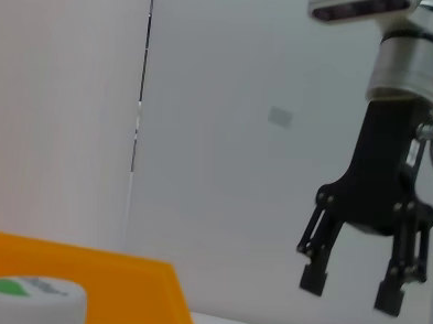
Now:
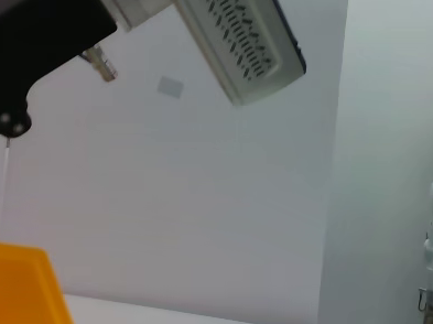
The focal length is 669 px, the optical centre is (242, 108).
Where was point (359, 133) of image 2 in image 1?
out of view
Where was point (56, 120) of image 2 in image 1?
[175, 146]
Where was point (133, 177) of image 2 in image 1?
[245, 201]
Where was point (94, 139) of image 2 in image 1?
[209, 164]
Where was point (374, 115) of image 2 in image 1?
out of view
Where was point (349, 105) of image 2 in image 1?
out of view
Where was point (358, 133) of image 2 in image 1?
out of view
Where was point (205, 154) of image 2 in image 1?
[313, 180]
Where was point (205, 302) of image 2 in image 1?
out of view
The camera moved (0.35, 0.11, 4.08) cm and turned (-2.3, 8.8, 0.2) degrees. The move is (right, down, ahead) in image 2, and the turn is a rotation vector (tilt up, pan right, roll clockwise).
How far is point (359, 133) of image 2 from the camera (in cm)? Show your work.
In image 1: out of view, so can't triangulate
Depth by eye ≈ 247.4 cm
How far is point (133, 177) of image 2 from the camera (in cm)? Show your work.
In image 1: (245, 201)
Lens distortion: small
Without the rotation = (245, 201) rotated by (2.3, -8.8, -0.2) degrees = (142, 175)
Parallax in x = 142 - 133 = 9 px, too small to triangulate
Depth by eye ≈ 80.4 cm
